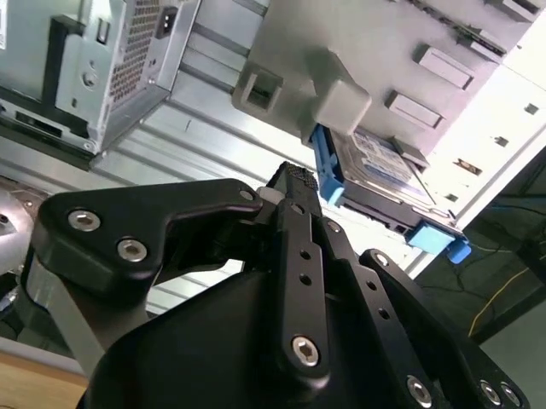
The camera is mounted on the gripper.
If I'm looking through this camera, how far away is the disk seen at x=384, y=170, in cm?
The camera is 26.7 centimeters from the disk seen at x=384, y=170.
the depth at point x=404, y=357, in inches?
That's 3.0 inches.
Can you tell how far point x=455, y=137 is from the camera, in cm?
The camera is 36.3 centimeters from point x=455, y=137.
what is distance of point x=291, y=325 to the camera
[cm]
Roughly 6.9 centimeters from the viewpoint.
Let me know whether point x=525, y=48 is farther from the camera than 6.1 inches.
Yes.
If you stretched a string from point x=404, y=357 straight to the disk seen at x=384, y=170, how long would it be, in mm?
210 millimeters
